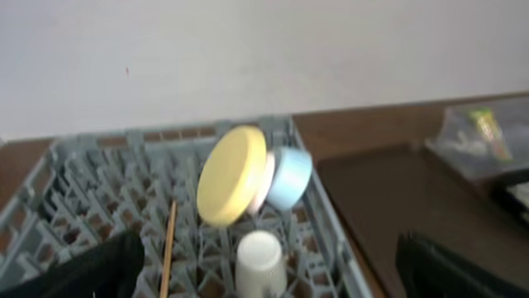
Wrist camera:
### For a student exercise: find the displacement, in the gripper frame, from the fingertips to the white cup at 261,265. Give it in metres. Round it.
left by 0.01, then down by 0.20, then forward by 0.16

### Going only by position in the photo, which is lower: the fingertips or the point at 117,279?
the point at 117,279

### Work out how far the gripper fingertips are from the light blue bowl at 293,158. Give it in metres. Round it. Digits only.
0.36

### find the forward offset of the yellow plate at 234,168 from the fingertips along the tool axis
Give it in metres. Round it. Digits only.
0.29

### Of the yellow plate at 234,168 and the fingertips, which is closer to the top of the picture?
the yellow plate at 234,168

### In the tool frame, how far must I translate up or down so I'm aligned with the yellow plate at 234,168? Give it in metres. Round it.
down by 0.14

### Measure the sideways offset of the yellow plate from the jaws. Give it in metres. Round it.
left by 0.05

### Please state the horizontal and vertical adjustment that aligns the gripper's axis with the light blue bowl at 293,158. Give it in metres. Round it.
right by 0.04, then down by 0.14

